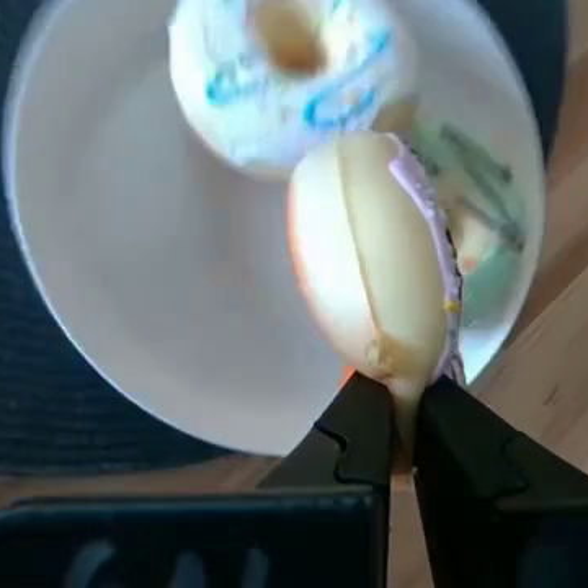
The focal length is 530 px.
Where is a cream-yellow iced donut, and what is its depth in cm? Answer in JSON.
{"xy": [291, 67], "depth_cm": 16.6}
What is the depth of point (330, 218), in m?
0.099
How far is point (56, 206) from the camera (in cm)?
17.4
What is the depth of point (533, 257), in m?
0.226
